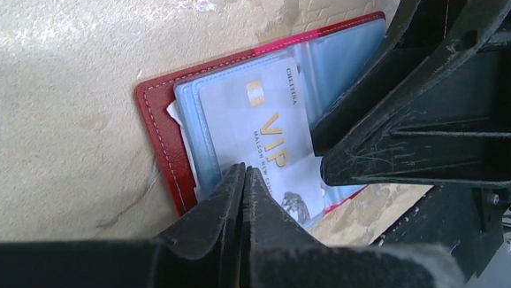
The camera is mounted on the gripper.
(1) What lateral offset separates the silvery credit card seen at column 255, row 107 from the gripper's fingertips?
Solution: Right: 0.004 m
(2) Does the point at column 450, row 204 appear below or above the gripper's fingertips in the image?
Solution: Below
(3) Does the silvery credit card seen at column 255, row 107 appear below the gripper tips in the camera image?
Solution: No
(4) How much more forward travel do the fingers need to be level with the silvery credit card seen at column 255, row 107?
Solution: Roughly 0.025 m
